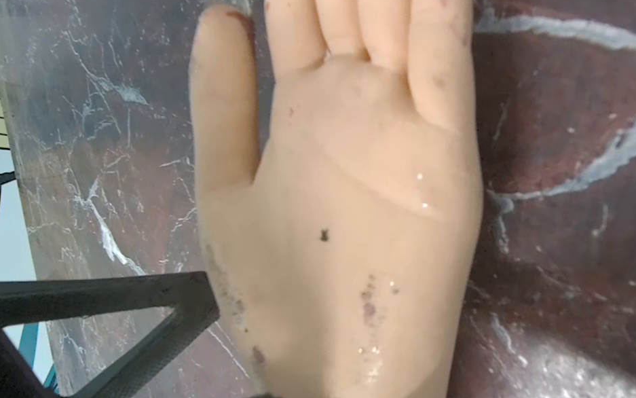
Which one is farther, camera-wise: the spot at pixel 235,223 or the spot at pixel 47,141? the spot at pixel 47,141
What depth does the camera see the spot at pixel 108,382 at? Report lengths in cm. 17.8 centimetres
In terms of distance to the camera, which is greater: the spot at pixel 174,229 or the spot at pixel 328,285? the spot at pixel 174,229
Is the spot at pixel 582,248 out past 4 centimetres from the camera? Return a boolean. true
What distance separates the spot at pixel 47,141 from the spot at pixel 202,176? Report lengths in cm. 32.3 centimetres
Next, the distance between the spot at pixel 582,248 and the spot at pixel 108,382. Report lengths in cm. 16.3 centimetres
